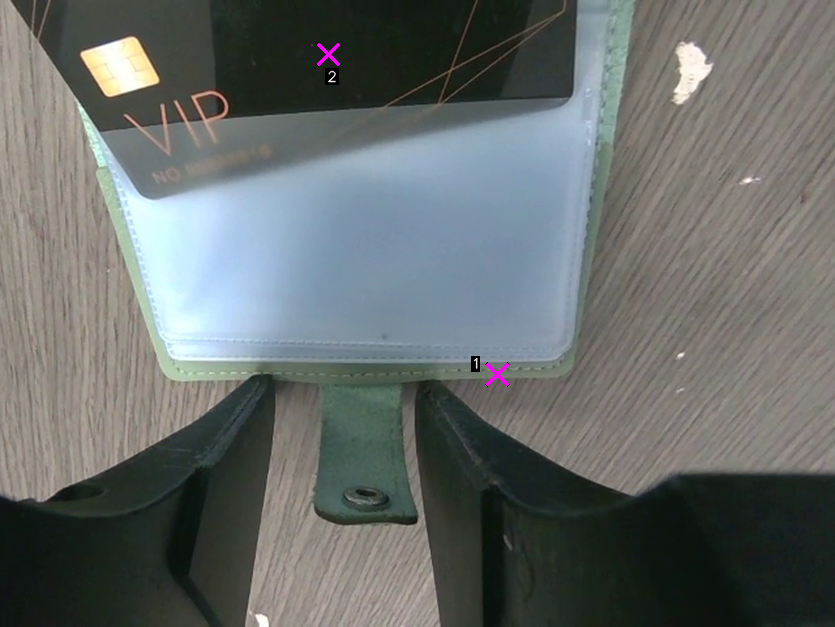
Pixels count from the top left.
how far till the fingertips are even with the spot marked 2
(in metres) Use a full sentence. The forward distance from the fingertips along the gripper's axis to the spot marked 2 is 0.014 m.
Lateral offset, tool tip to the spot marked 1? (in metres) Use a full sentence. Lining my fingers up with the spot marked 1 takes a sideways move of 0.038 m to the right.
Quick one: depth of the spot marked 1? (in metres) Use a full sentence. The camera is separated from the spot marked 1 by 0.135 m.
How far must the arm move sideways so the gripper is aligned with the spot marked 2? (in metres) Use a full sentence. The horizontal offset in the image from the tool tip to the spot marked 2 is 0.001 m to the left.
